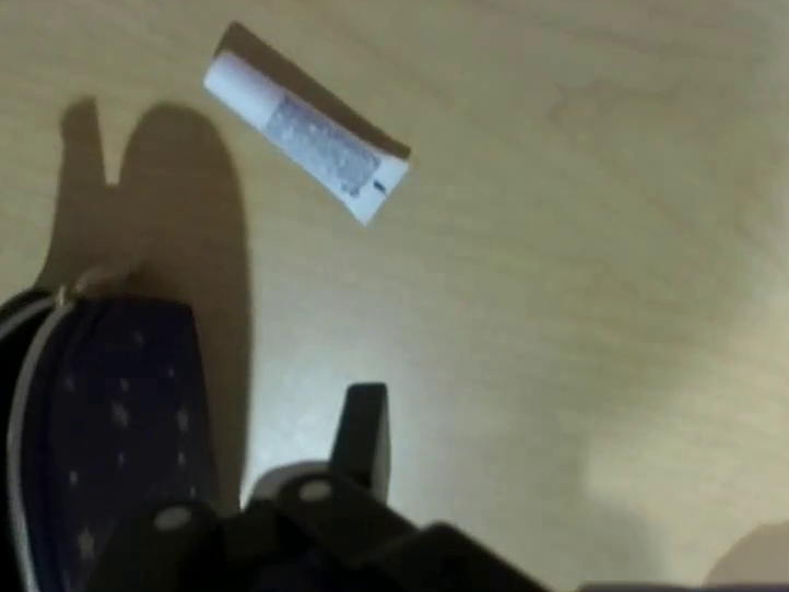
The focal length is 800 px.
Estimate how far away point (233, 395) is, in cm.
30.8
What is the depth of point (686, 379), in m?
0.313
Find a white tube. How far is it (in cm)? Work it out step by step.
Location: (354, 168)
Endpoints: (211, 66), (388, 195)
Size in pixels = √((388 - 211)² + (195 - 66)²) = 219 px
Real size ≈ 6.9 cm
Distance from the camera = focal length · real size / size in pixels = 800 · 6.9 / 219 = 25.2 cm
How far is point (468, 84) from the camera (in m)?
0.268
